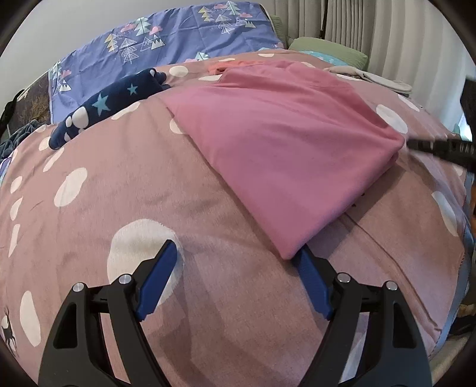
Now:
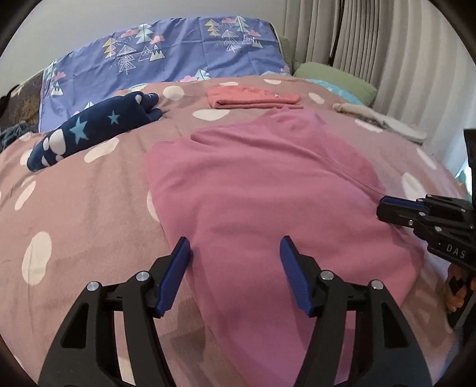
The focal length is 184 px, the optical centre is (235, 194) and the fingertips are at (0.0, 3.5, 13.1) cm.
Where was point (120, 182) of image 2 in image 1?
[148, 123]
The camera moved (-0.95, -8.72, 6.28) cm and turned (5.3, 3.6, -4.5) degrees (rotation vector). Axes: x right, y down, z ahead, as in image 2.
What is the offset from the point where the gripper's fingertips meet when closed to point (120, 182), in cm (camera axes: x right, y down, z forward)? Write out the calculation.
In image 1: (148, 123)
Lens distortion: too large to triangulate
Estimated depth ≈ 18.0 cm
Right of the camera ≈ -13.1 cm
Down from the camera ≈ -1.3 cm
Offset = (right, down, depth) − fingertips = (-13.1, -1.3, 18.0) − (0.0, 3.5, 13.1) = (-13.1, -4.8, 4.9) cm
Between the fingers? no
